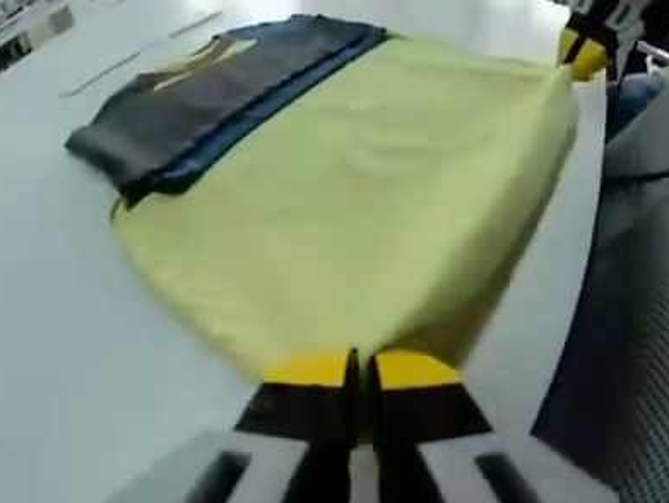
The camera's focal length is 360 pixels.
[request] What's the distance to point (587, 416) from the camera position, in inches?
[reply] Roughly 4.8 in
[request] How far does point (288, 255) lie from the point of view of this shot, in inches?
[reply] Roughly 7.3 in
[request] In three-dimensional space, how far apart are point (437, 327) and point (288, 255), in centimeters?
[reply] Roughly 8.3 cm
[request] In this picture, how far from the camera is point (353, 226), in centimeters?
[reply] Roughly 19.3 cm
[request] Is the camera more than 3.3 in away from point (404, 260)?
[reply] Yes
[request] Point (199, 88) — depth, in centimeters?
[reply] Roughly 29.6 cm
